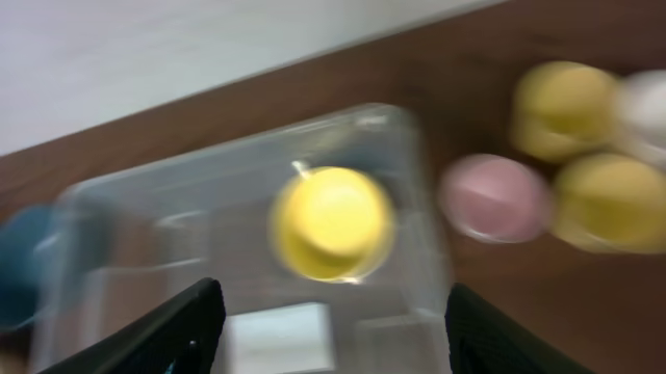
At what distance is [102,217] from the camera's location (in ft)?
1.30

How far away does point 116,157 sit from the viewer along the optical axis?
0.56m

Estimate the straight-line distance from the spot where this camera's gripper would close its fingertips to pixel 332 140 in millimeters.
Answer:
248

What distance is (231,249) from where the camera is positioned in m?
0.45

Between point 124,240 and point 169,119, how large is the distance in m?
0.20

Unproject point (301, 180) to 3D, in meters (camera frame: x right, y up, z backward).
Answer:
(-0.031, 0.006, -0.361)

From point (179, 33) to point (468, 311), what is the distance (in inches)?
17.81

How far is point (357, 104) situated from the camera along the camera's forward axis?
1.519 ft

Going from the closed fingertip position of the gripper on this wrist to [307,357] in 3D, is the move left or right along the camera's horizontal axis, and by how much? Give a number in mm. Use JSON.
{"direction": "left", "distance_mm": 25}

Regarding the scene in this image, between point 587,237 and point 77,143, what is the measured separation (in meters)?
0.75

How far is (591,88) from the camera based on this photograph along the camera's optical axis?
12.34 inches

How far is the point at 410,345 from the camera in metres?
0.36

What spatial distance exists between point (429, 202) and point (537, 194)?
0.403 ft

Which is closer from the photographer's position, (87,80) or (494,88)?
(494,88)

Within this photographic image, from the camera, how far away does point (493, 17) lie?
1.456ft

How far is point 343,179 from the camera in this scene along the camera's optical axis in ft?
1.14

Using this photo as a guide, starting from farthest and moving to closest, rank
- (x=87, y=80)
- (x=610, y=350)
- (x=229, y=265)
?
(x=87, y=80), (x=229, y=265), (x=610, y=350)

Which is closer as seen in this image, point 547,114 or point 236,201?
point 547,114

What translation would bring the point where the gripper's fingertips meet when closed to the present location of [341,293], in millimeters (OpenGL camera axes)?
(14, -91, -298)

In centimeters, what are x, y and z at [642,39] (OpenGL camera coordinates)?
(35.8, 16.7, -38.4)

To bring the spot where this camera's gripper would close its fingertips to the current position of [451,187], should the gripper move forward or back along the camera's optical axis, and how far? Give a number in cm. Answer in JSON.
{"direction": "forward", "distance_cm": 22.1}

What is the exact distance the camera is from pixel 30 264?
50.9 centimetres

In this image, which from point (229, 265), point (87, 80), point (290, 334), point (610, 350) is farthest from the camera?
point (87, 80)

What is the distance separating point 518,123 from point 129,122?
594 millimetres

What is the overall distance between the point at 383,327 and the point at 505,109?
29.3 centimetres

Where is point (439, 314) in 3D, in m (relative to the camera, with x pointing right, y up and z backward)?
(0.117, -0.137, -0.358)

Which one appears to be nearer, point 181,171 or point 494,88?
point 181,171
